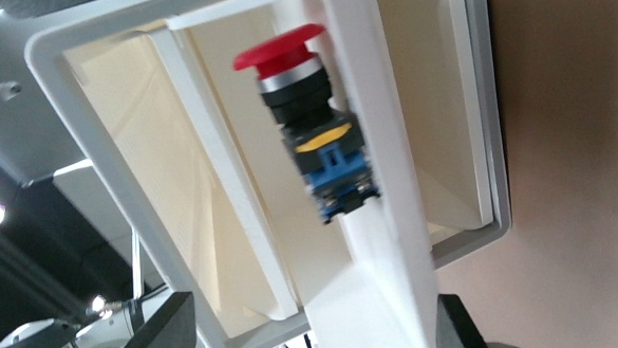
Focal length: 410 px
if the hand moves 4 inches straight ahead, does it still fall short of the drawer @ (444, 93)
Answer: Yes
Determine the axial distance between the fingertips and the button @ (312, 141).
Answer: About 5.8 centimeters
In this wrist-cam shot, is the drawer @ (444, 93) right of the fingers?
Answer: Yes
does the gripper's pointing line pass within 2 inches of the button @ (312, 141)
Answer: No
